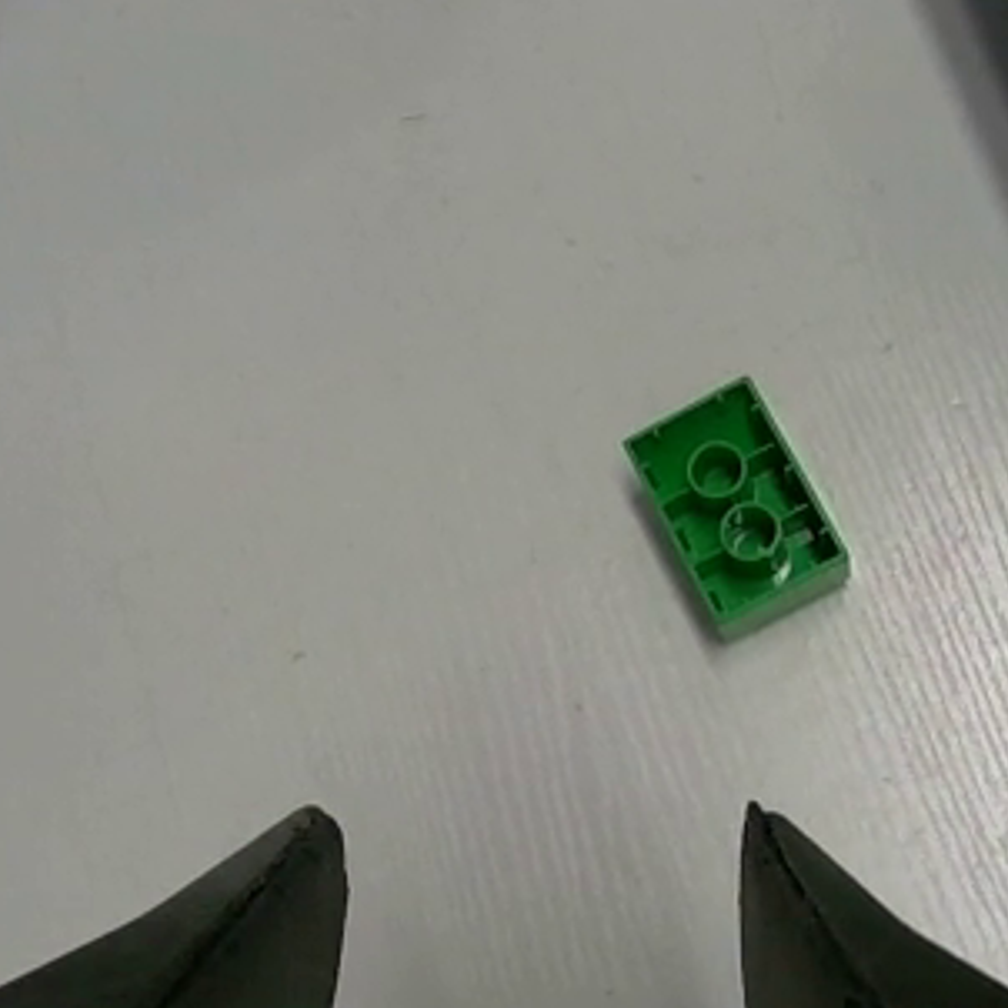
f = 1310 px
(1) Is the small green lego @ column 752, row 535 narrow enough for gripper fingers that max out at 2 cm?
Solution: No.
(2) Which side of the image should the small green lego @ column 752, row 535 move toward to become horizontally centred?
Solution: Left.
